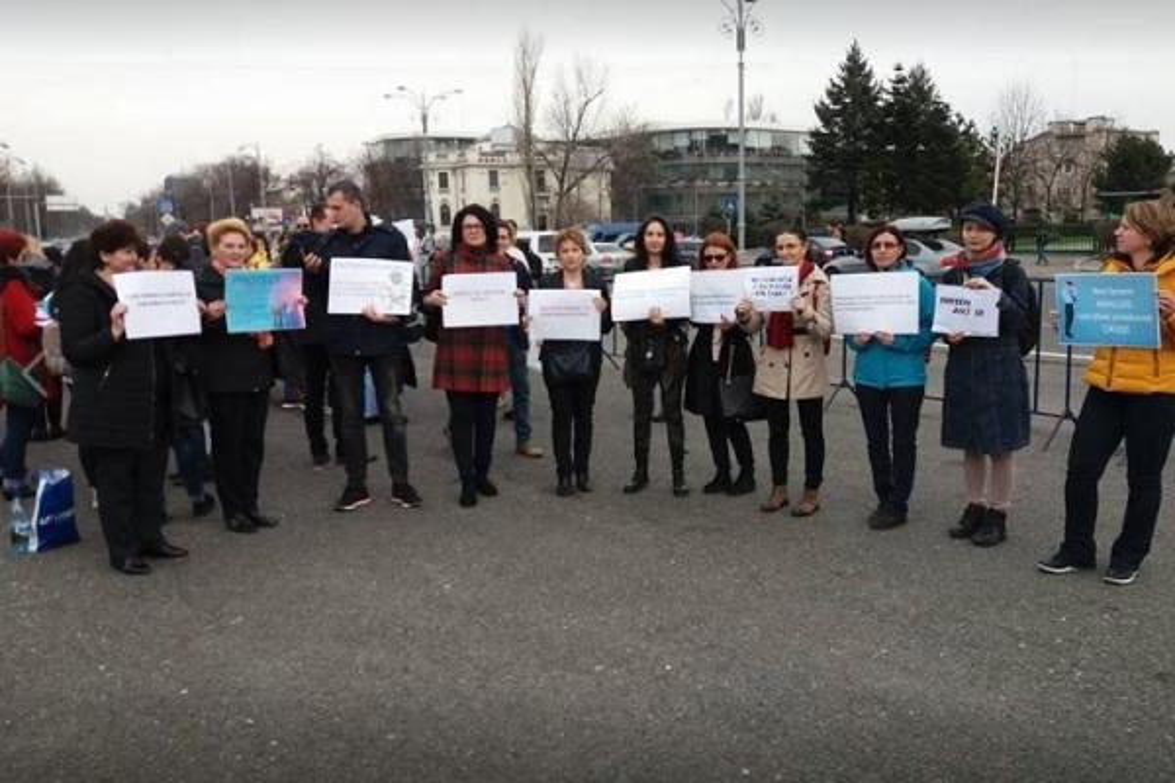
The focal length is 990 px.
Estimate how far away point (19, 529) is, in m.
6.141
